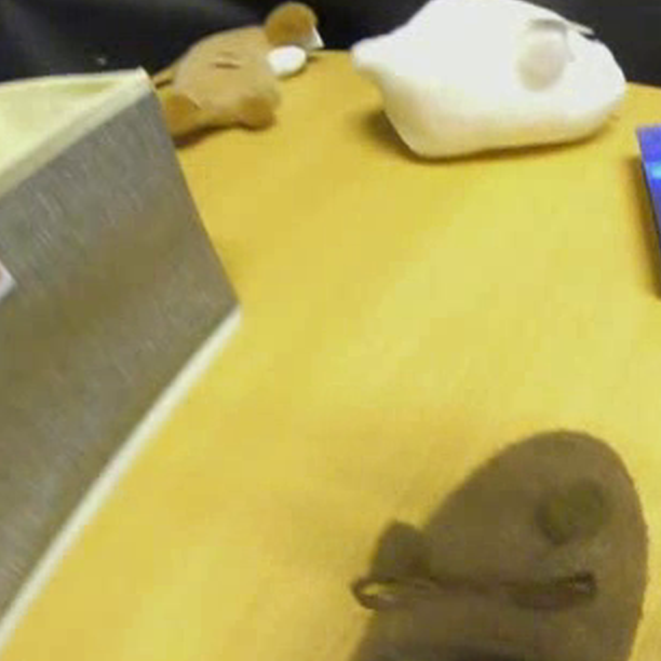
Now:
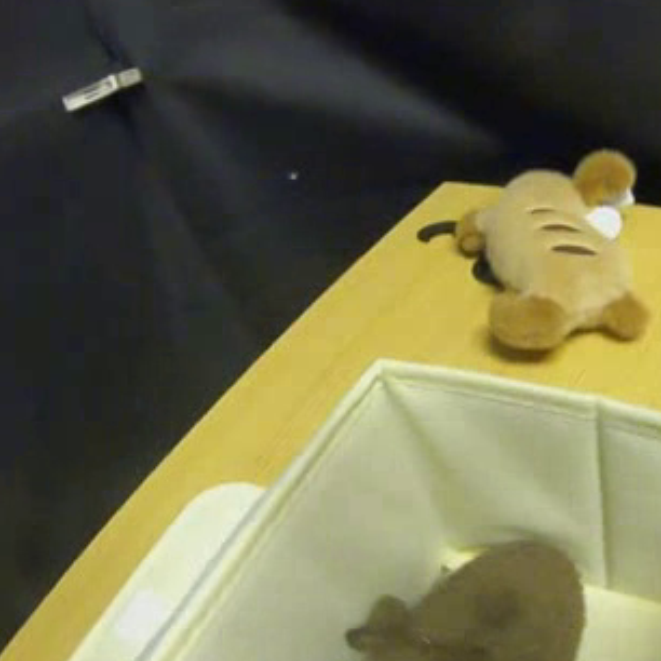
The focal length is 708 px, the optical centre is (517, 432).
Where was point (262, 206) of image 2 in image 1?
hidden
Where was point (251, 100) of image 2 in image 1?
[66, 1]
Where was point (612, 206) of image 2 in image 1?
[298, 46]
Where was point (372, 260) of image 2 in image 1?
hidden
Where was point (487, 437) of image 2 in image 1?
[18, 137]
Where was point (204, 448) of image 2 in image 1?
out of view
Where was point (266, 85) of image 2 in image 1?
out of view
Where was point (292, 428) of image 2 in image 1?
hidden
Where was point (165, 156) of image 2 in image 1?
out of view
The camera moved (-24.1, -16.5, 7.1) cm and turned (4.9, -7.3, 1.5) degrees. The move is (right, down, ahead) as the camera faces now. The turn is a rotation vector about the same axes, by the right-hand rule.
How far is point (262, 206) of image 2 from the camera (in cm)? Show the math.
In image 1: hidden, so can't triangulate
Depth ≈ 80.9 cm
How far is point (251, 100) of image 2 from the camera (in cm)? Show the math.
In image 1: (66, 1)
Lens distortion: too large to triangulate
Depth ≈ 71.5 cm
